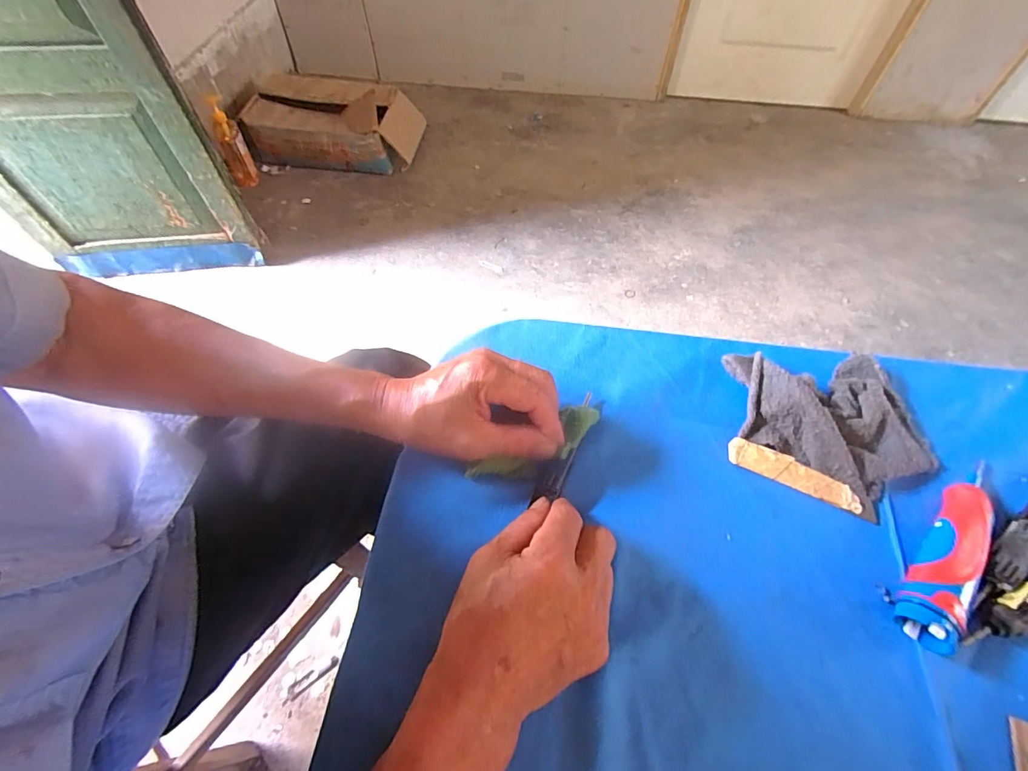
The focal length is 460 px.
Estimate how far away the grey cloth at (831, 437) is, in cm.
37.2
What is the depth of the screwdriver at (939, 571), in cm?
32.7
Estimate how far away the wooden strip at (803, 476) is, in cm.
36.3
